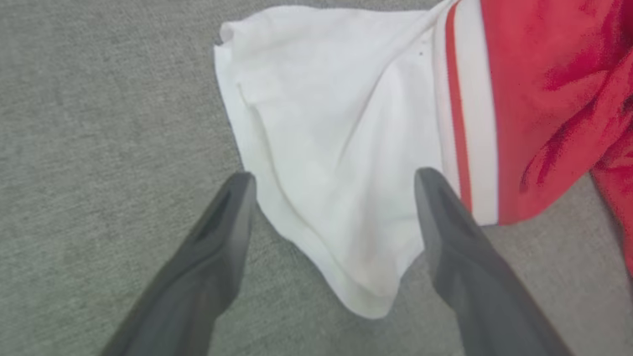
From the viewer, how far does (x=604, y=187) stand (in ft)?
0.561

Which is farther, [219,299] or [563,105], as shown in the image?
[563,105]

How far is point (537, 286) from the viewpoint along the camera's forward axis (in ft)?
0.504

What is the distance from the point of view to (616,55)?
0.135 meters

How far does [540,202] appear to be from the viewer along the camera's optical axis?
144 mm

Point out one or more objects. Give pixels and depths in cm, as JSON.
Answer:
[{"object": "garment", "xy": [573, 74], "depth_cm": 13.0}]

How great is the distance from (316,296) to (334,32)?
0.103 m

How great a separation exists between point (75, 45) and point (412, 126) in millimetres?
125

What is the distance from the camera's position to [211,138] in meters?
0.147

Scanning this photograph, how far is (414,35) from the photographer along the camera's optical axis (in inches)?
6.25

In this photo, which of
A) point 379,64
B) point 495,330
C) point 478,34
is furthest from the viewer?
point 379,64

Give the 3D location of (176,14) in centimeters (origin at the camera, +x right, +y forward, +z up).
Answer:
(-5.5, 16.4, 6.5)

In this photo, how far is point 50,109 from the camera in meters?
0.142

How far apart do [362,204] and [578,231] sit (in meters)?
0.099

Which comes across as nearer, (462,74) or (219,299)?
(219,299)

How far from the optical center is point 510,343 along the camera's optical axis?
2.43 inches

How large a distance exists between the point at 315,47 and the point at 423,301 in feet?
0.343

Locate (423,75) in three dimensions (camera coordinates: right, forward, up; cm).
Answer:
(3.8, 14.1, 3.6)
